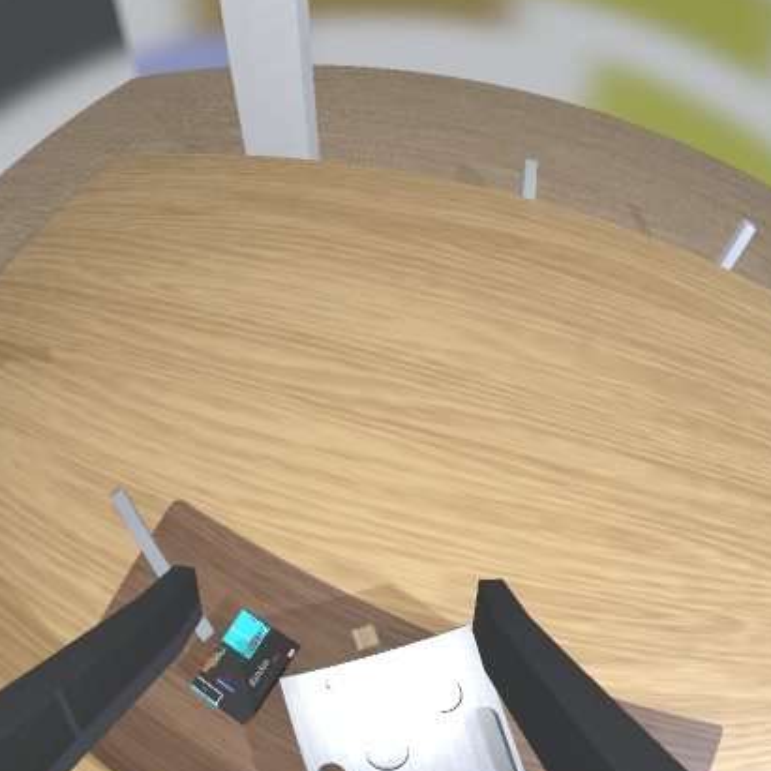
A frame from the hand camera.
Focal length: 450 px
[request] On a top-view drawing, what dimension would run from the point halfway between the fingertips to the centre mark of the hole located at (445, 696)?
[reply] 87 mm.
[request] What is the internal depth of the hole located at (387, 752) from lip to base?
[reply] 9 mm.
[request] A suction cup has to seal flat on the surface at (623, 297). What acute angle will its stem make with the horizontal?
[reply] 90 deg.
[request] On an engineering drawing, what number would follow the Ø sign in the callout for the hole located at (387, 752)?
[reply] 34 mm.
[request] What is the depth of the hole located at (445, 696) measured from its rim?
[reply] 8 mm.
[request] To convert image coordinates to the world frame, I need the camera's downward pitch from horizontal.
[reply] 57 deg.
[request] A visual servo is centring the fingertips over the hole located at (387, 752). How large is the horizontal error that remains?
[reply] 103 mm.
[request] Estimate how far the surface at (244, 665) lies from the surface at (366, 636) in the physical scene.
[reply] 116 mm.
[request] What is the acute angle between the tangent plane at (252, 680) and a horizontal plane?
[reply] 0 deg.
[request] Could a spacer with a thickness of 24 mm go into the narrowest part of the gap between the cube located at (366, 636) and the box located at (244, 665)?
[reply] Yes.
